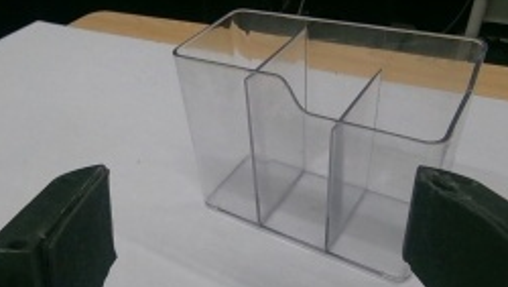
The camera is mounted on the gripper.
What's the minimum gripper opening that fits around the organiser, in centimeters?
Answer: 12.7 cm
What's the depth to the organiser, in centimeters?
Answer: 24.7 cm
